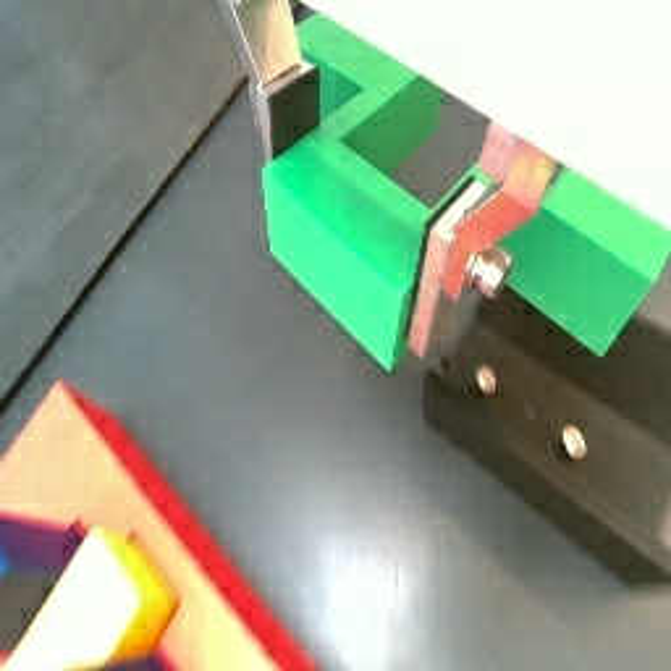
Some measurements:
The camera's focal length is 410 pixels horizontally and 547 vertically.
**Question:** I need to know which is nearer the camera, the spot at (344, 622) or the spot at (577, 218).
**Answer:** spot at (577, 218)

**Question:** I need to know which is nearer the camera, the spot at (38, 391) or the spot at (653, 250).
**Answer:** spot at (653, 250)

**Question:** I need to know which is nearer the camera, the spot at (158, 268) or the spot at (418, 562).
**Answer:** spot at (418, 562)

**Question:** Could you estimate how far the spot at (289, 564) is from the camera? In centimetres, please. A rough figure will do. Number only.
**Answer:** 24

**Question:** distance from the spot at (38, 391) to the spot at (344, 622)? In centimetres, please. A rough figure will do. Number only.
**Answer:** 27

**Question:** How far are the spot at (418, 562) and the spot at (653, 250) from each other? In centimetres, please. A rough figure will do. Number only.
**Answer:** 16

